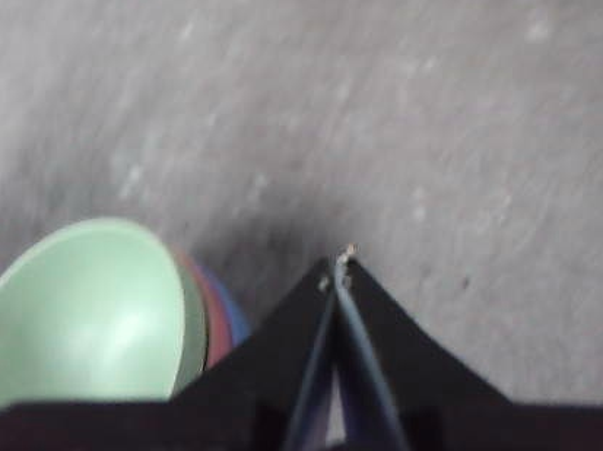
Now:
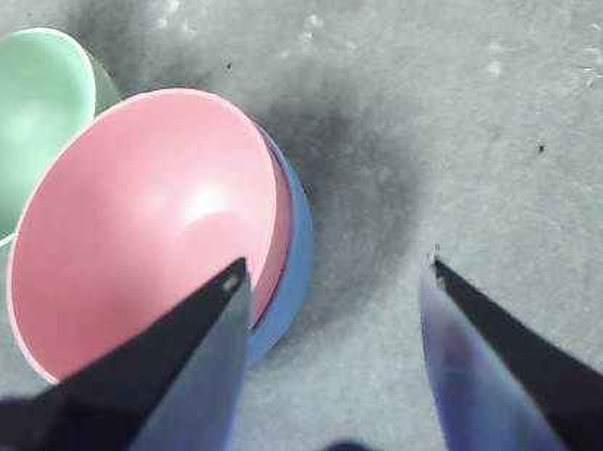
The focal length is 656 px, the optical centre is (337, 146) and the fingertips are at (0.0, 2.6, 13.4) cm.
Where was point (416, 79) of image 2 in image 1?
[353, 227]
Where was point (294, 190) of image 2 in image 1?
[235, 326]
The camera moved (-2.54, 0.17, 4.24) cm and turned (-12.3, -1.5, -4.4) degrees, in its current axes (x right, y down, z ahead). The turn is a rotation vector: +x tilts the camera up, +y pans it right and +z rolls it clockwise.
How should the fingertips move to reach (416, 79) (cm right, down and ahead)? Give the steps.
Match in image 1: (353, 227)
Lens distortion: small
Without the rotation = (353, 227) rotated by (12.3, 1.5, 4.4) degrees = (369, 87)
Shift in x = 369 − 416 = -47 px
Pixels from centre = 369 − 337 = 32 px
Depth = (focal length × move right − pixels from centre × move ahead) / shift = (656 × (-2.54) − 32 × 4.24) / (-47) = (-1666.24 − 135.68) / (-47) = -1801.92 / (-47) = 38.3 cm
Right of the camera = (x − centre x) × depth / focal length = (416 − 337) × 38.3 / 656 = 4.6 cm
Down from the camera = (y − centre y) × depth / focal length = (79 − 146) × 38.3 / 656 = -3.9 cm
From the fingertips = (right, down, depth) − fingertips = (4.6, -3.9, 38.3) − (0.0, 2.6, 13.4) = (4.6, -6.5, 24.9) cm
Between the fingers? no
